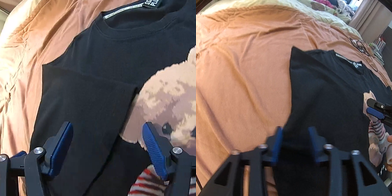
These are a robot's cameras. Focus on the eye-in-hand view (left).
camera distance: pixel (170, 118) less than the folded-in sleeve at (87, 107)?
Yes.
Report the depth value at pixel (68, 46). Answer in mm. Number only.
293
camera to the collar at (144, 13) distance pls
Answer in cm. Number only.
17.6
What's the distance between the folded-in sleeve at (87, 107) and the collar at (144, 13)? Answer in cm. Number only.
16.8
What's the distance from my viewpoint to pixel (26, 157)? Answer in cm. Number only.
7.2
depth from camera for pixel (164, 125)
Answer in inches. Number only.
4.6
